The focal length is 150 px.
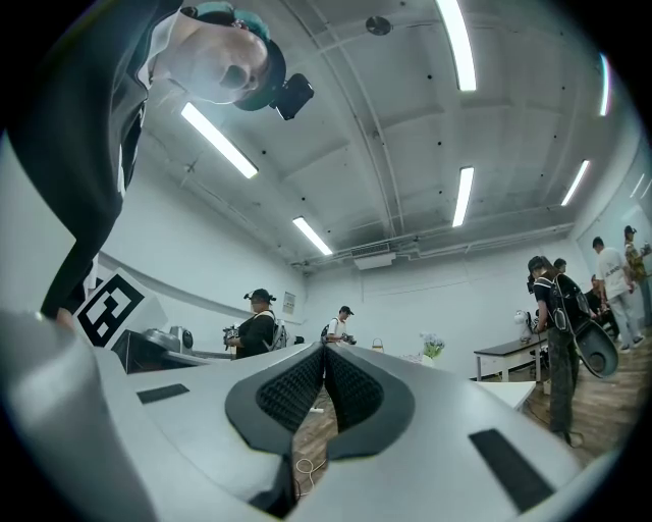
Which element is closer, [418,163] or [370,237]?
[418,163]

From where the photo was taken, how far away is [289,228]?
11.056ft

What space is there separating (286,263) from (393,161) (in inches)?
134.58

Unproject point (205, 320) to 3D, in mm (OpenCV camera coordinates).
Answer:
(-1956, 915, 1998)

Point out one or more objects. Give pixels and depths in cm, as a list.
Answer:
- flowers (433, 348): 64.8 cm

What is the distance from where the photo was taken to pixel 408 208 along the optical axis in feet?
9.772

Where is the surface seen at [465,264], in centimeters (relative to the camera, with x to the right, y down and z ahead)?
(323.3, 2.4, 289.5)

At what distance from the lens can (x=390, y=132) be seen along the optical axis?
173.4cm

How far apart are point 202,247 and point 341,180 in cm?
264.4

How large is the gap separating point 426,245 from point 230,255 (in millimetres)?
4341

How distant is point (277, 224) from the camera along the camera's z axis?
3249 mm

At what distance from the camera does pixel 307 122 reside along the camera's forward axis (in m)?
1.626

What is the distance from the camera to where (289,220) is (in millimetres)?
3150

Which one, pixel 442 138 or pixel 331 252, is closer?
pixel 442 138

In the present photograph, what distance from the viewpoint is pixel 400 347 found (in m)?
2.936

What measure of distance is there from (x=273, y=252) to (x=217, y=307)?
1.905 meters

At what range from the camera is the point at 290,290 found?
13.338 feet

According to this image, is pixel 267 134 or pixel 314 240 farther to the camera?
pixel 314 240
